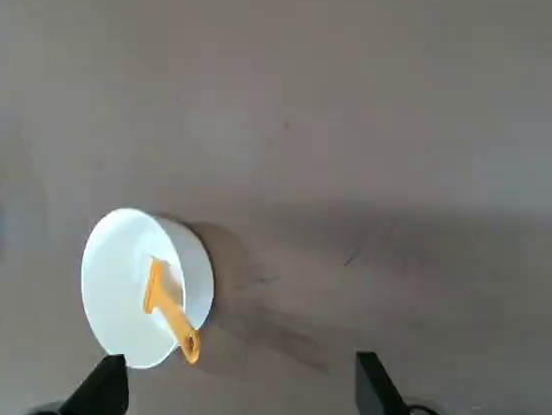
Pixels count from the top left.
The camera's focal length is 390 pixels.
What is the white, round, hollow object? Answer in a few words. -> A bowl or cup
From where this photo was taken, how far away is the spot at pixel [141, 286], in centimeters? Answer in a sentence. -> Relative to the camera, the spot at pixel [141, 286] sits at a depth of 32.6cm.
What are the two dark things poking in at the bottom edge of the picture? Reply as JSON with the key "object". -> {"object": "gripper fingers"}
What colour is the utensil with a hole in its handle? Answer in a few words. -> Orange
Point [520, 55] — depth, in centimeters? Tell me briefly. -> The range from the camera to point [520, 55] is 20.0cm.
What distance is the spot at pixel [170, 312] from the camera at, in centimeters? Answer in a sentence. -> The spot at pixel [170, 312] lies at roughly 26.9cm from the camera.
